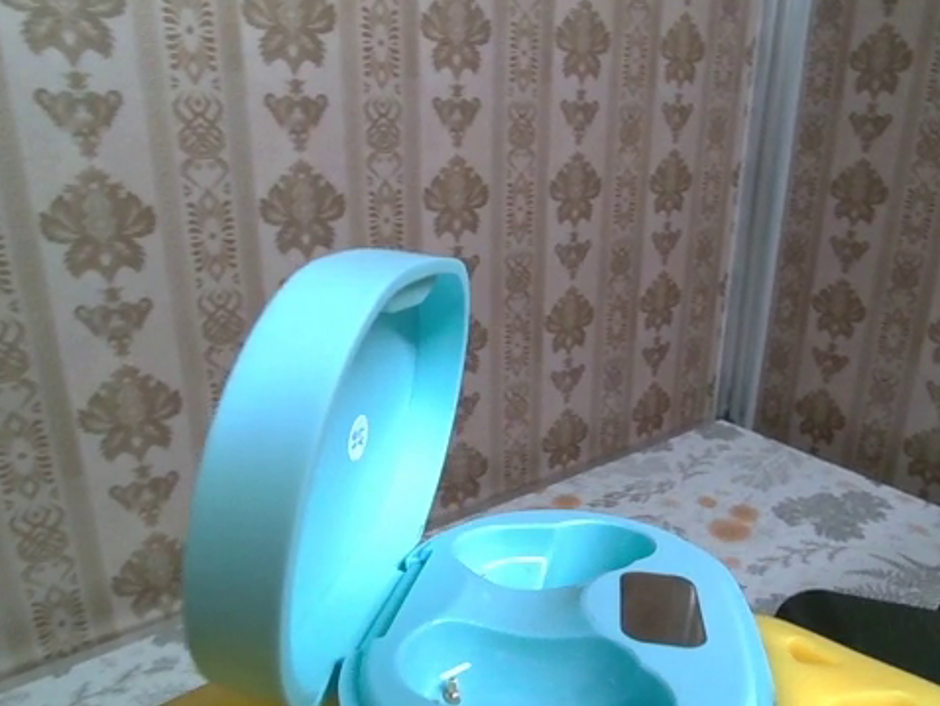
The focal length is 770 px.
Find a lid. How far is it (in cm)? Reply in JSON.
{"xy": [266, 506], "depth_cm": 5.3}
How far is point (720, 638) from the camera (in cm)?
7.2
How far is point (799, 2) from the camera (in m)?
0.84
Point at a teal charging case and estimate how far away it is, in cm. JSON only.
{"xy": [549, 677], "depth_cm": 6.9}
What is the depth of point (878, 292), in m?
0.85
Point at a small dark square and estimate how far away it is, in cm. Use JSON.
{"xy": [659, 600], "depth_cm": 7.8}
